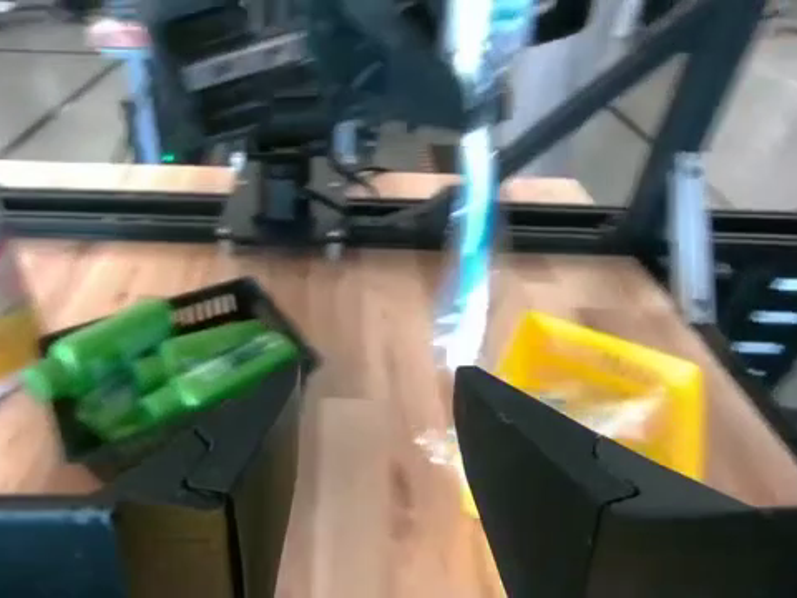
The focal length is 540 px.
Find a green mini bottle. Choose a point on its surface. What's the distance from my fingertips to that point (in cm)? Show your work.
Where the fingertips would meet: pixel (380, 397), depth ≈ 11.0 cm
Green mini bottle: pixel (229, 372), depth ≈ 32.8 cm
Forward = object depth - fingertip depth = 32.8 - 11.0 = 21.8 cm
Right of the fingertips ≈ -7.2 cm
Down from the fingertips ≈ 2.3 cm
Distance = √(forward² + right² + down²) = √(21.8² + (-7.2)² + 2.3²) = 23.1 cm
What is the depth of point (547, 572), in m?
0.071
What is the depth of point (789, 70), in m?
3.704
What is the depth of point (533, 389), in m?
0.385
